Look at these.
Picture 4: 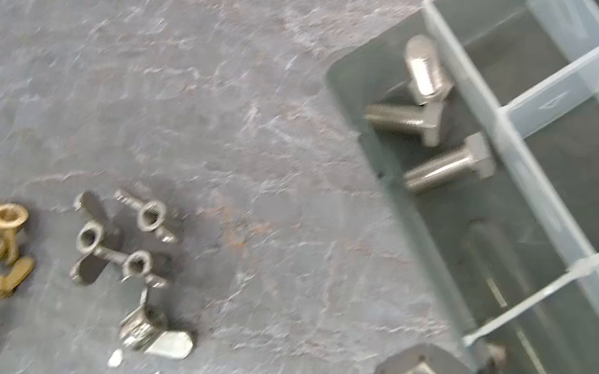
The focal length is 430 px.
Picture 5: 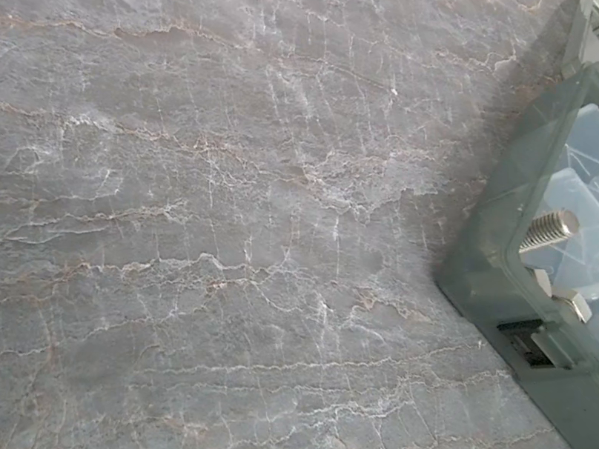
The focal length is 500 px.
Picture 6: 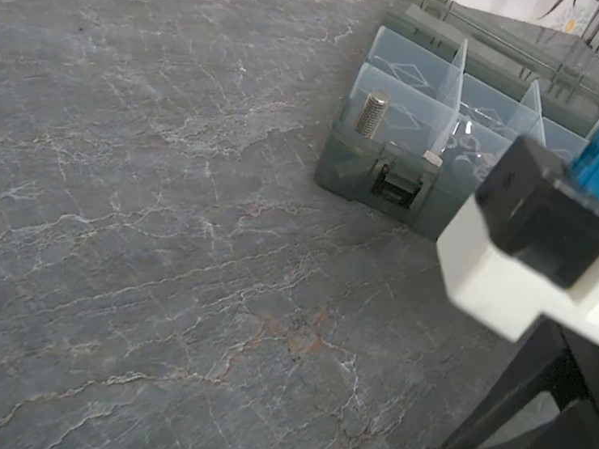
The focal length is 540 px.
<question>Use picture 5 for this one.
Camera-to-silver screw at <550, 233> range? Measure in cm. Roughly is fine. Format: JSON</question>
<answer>{"answer_cm": 29}</answer>
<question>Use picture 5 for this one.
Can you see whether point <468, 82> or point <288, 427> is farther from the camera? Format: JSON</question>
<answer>{"answer": "point <468, 82>"}</answer>
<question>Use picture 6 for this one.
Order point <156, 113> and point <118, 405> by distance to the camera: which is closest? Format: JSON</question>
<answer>{"answer": "point <118, 405>"}</answer>
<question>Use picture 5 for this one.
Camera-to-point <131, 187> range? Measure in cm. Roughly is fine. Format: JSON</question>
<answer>{"answer_cm": 20}</answer>
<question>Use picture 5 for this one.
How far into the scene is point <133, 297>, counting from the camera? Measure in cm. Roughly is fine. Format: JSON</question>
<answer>{"answer_cm": 19}</answer>
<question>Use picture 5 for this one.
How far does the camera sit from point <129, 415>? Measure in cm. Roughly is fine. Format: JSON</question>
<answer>{"answer_cm": 17}</answer>
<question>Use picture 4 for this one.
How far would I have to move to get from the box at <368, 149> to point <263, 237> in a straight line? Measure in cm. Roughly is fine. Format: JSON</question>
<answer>{"answer_cm": 10}</answer>
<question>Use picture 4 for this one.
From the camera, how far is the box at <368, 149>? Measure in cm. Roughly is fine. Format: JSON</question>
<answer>{"answer_cm": 22}</answer>
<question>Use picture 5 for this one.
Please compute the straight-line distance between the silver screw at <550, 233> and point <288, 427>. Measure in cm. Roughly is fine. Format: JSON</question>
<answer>{"answer_cm": 16}</answer>
